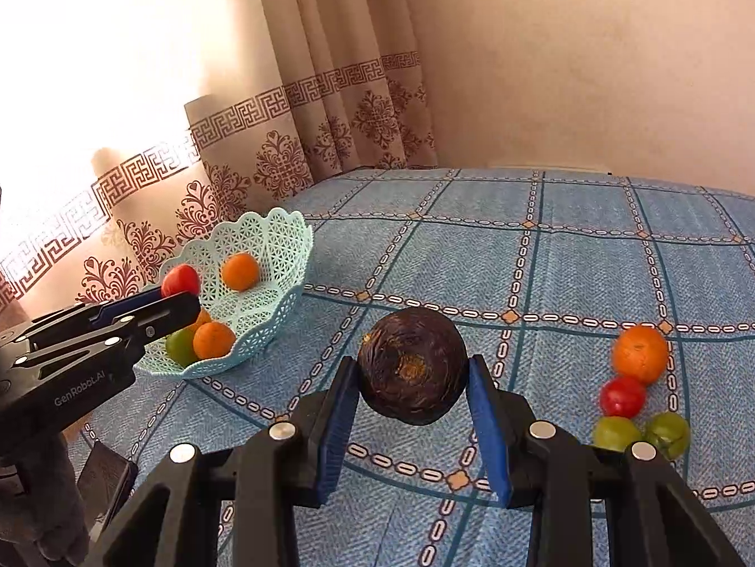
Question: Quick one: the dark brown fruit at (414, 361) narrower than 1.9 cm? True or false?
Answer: false

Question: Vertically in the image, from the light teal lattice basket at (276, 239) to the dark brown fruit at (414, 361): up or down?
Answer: down

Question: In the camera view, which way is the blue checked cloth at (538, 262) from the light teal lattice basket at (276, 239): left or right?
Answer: right

